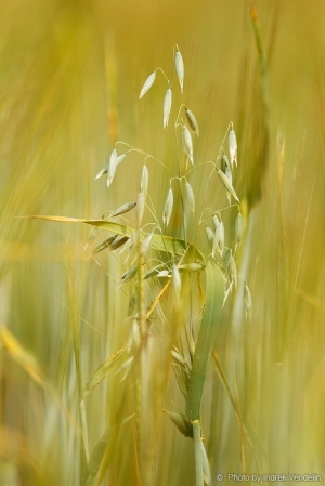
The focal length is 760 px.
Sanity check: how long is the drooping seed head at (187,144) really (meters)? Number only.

0.021

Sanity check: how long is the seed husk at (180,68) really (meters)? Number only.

0.023

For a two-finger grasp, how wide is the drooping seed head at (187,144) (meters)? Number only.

0.005

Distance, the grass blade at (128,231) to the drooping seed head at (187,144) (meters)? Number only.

0.055

